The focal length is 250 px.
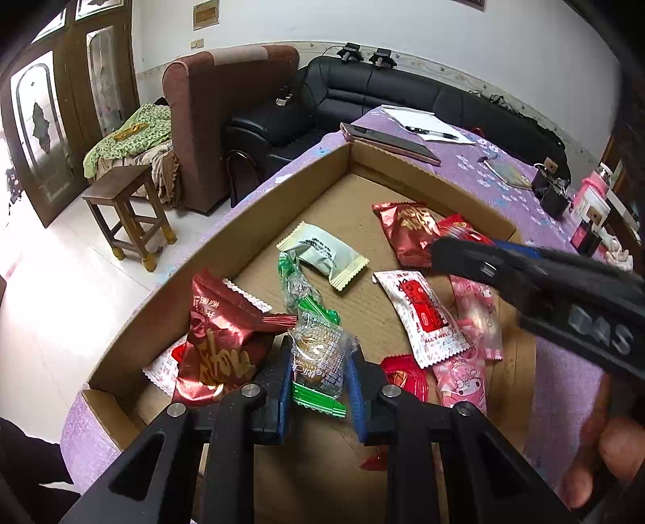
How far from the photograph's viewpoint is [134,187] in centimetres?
79.4

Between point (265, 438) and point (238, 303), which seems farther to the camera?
point (238, 303)

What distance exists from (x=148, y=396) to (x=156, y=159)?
1.450 meters

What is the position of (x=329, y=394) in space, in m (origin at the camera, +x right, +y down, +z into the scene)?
(0.004, 0.046, 0.090)

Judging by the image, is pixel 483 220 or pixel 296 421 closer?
pixel 296 421

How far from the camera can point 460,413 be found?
61 millimetres

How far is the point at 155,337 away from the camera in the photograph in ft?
0.354

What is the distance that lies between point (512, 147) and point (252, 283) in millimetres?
1646

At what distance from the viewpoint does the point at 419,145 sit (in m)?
0.355

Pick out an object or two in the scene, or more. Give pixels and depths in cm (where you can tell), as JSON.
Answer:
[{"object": "cardboard tray", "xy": [261, 204], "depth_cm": 15.6}, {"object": "clear-and-green snack", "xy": [319, 359]}]

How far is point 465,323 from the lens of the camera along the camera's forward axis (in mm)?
142

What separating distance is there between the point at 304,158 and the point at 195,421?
0.963 feet

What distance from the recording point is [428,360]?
0.399 ft

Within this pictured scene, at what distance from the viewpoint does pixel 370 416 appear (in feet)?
0.224

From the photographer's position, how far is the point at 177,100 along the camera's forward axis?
76.4 cm

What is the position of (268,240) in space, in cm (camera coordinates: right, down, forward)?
(-3.7, -2.7, 17.8)

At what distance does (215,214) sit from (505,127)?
1821mm

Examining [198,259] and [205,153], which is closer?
[198,259]
